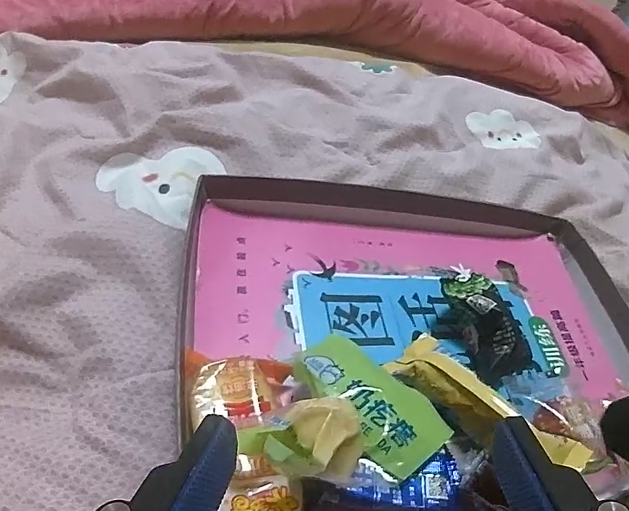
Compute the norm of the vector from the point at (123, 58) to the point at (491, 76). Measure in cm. approx. 59.5 cm
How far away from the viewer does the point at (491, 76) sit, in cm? approx. 69.8 cm
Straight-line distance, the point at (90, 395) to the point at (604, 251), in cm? approx. 41.6 cm
